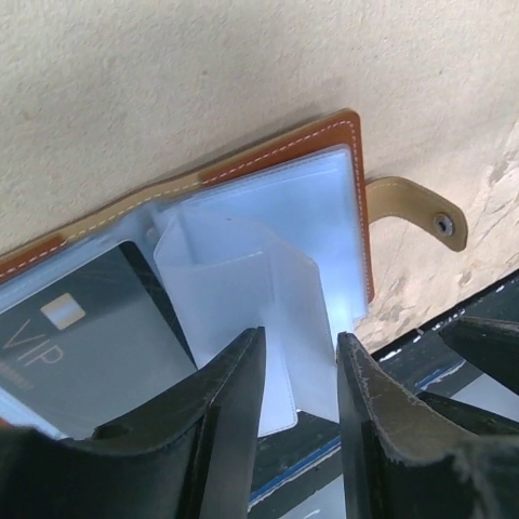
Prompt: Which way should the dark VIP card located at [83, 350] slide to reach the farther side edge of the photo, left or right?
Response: right

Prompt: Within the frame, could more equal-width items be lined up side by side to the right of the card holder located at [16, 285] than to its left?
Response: yes

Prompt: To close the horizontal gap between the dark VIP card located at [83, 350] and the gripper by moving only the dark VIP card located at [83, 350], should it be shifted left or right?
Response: right

